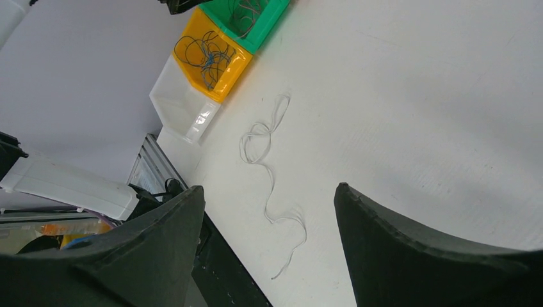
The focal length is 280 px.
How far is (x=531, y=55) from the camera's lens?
294 mm

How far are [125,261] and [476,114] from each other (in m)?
0.378

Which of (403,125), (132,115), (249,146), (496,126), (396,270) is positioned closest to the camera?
(396,270)

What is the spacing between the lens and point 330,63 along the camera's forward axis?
45.0 centimetres

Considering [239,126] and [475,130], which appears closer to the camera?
[475,130]

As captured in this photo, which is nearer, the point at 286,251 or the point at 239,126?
the point at 286,251

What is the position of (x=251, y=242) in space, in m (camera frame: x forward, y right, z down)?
(0.509, -0.037, 0.159)

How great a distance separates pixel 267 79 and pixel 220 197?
0.850 feet

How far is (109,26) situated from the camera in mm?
606

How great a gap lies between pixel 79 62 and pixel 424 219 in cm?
73.4

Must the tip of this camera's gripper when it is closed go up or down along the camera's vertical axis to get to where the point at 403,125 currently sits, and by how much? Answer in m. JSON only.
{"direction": "up", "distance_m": 0.058}

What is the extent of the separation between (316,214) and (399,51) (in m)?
0.266

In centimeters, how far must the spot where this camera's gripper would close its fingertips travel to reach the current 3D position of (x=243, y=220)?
39.8

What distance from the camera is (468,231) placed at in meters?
0.309

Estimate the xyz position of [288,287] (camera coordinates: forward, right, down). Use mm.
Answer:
(449, 27, 215)

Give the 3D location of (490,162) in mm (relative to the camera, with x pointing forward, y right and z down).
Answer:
(304, 243, 7)

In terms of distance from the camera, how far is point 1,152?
1.184 ft

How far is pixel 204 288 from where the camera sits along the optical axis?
1.890ft

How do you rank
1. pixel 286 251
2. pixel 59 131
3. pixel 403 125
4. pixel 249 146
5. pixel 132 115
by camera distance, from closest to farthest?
pixel 403 125 → pixel 286 251 → pixel 249 146 → pixel 59 131 → pixel 132 115

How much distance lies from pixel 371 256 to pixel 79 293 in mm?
85

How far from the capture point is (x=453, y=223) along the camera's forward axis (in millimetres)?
319

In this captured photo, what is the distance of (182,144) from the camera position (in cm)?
69.1

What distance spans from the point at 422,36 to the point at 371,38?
0.071 meters

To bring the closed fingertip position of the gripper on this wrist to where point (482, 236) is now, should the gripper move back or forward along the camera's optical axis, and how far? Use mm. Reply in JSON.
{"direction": "forward", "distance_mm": 151}

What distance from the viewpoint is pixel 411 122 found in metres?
0.361

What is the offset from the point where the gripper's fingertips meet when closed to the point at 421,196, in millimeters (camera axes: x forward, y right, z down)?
(194, 188, 33)

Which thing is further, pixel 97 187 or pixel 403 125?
pixel 97 187
